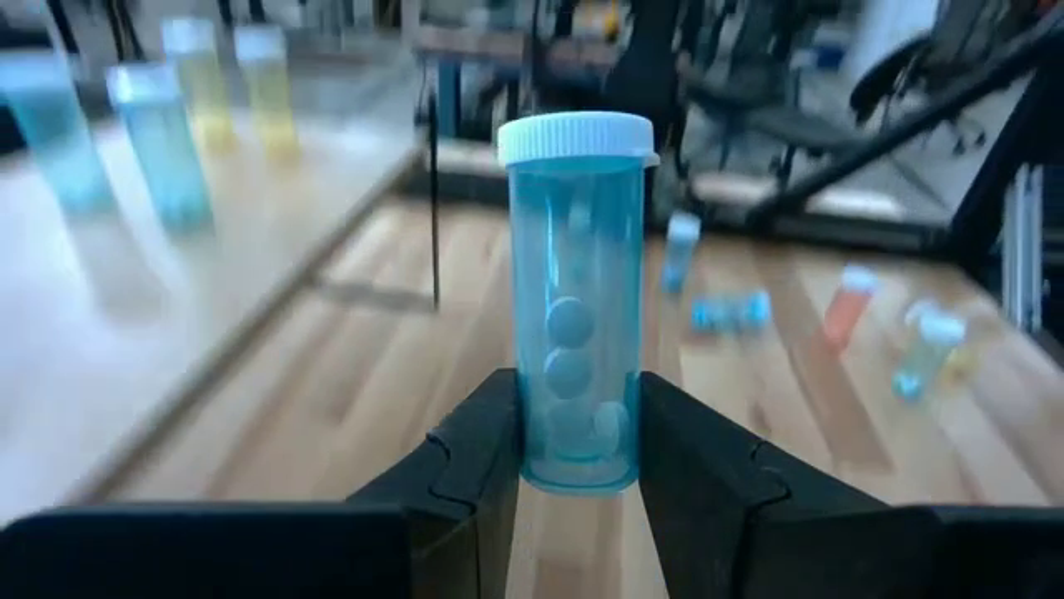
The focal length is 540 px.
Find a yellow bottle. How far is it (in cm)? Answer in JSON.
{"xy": [260, 39], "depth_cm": 30.0}
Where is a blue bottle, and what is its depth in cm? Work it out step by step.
Position in the image: (574, 155)
Edges: (576, 113), (576, 493)
Size in pixels = 493 - 113 = 380 px
Actual size ≈ 6.3 cm
Distance = focal length · actual size / size in pixels = 540 · 6.3 / 380 = 9.0 cm
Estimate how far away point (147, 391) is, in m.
0.16
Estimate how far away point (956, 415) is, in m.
0.39
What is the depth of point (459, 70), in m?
1.54
